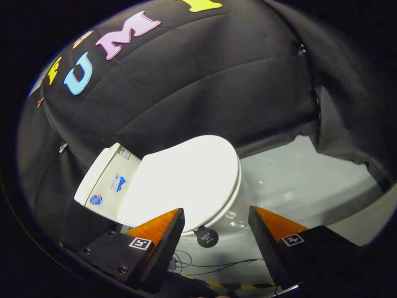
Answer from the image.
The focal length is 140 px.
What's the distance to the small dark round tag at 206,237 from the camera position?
Roughly 16 cm.
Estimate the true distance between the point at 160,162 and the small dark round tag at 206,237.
~32 cm
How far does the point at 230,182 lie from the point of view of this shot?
Approximately 23 cm.
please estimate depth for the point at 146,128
About 71 cm.
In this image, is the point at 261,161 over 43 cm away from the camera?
Yep
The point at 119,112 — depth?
Roughly 65 cm from the viewpoint.
